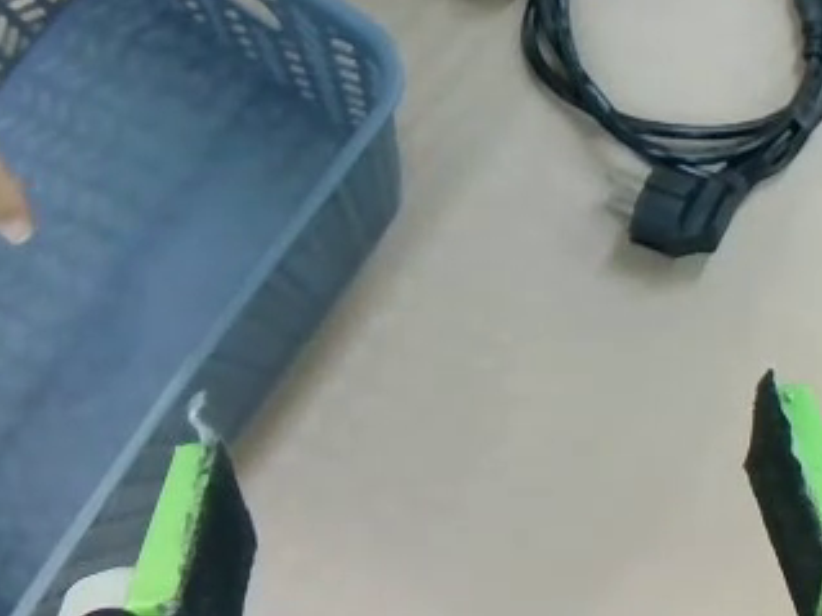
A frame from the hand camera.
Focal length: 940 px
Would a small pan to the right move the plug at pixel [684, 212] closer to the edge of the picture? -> no
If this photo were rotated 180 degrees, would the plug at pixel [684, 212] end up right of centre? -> no
